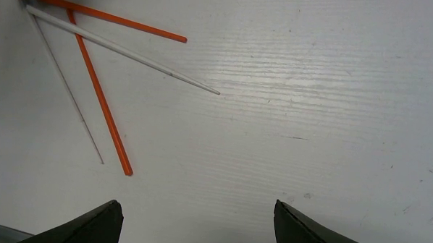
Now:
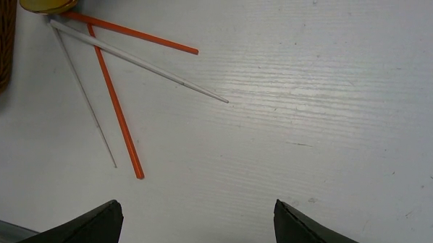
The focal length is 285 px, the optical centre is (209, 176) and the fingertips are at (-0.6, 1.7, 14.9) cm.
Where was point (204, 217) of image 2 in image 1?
[197, 214]
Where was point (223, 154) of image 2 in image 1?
[215, 148]
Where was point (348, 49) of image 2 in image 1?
[345, 36]
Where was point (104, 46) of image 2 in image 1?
[86, 34]
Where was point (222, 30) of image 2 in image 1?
[212, 16]
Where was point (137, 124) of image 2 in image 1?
[123, 118]
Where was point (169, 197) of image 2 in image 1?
[160, 194]
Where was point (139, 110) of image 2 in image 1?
[125, 102]
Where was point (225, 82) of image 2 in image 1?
[216, 73]
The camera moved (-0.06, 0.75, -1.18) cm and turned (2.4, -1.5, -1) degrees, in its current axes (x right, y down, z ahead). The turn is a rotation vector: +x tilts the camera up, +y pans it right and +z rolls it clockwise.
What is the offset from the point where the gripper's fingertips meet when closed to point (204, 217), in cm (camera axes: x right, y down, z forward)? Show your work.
In image 1: (197, 214)
Lens distortion: small
Corrected for the turn = (197, 214) rotated by (-2.4, 1.5, 1) degrees = (204, 226)
Parallax in y = 226 - 217 = 9 px, too small to triangulate
Depth ~ 29.3 cm
Right of the camera = (x - centre x) * depth / focal length = (204 - 209) * 29.3 / 285 = -0.5 cm
Down from the camera = (y - centre y) * depth / focal length = (217 - 176) * 29.3 / 285 = 4.2 cm
Offset = (right, down, depth) - fingertips = (-0.5, 4.2, 29.3) - (-0.6, 1.7, 14.9) = (0.1, 2.5, 14.4) cm
Is that point where the fingertips would close? no
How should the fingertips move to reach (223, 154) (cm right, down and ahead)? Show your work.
In image 1: (215, 148)
Lens distortion: small
Corrected for the turn = (215, 148) rotated by (-2.4, 1.5, 1) degrees = (223, 160)
Parallax in y = 160 - 154 = 6 px, too small to triangulate
Depth ~ 28.4 cm
Right of the camera = (x - centre x) * depth / focal length = (223 - 209) * 28.4 / 285 = 1.4 cm
Down from the camera = (y - centre y) * depth / focal length = (154 - 176) * 28.4 / 285 = -2.2 cm
Offset = (right, down, depth) - fingertips = (1.4, -2.2, 28.4) - (-0.6, 1.7, 14.9) = (2.0, -3.9, 13.5) cm
Is that point where the fingertips would close? no
